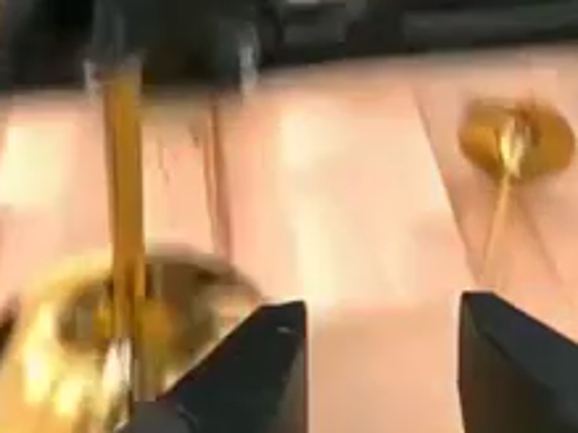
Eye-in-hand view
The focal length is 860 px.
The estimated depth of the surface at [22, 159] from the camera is 56.2 cm.
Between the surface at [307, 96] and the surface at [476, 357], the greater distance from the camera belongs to the surface at [307, 96].
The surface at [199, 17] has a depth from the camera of 13.3 cm.
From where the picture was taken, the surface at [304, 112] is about 58.3 cm away.
